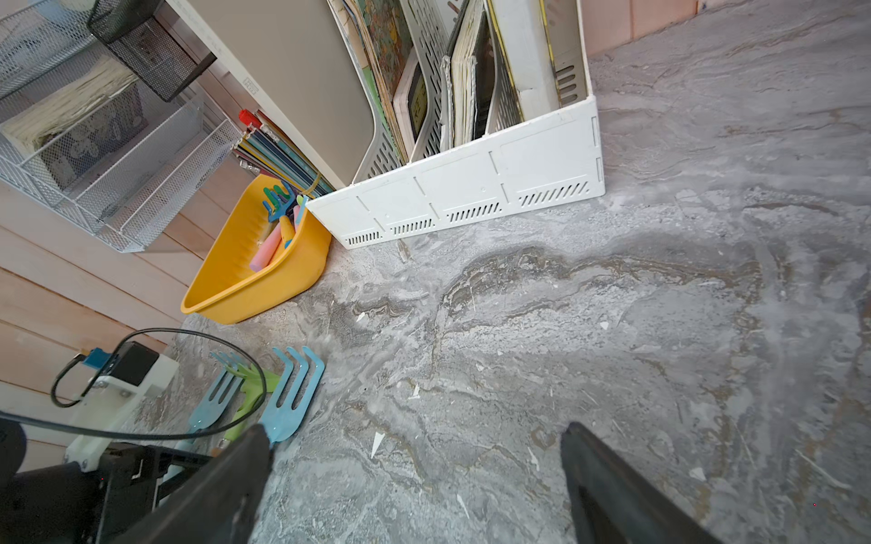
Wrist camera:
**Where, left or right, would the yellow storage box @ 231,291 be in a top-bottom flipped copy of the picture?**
left

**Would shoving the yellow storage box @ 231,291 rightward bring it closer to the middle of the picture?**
yes

